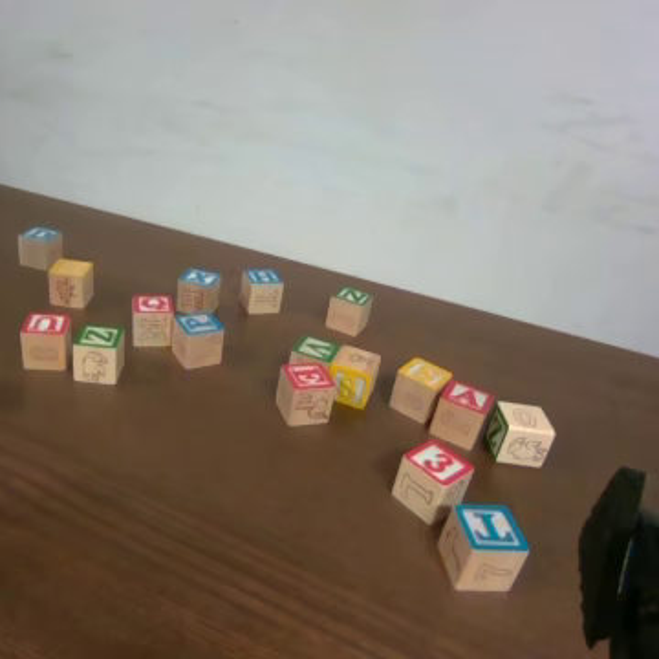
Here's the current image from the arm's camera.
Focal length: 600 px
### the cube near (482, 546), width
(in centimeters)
4.4 cm

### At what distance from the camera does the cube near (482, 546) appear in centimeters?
28.5 cm

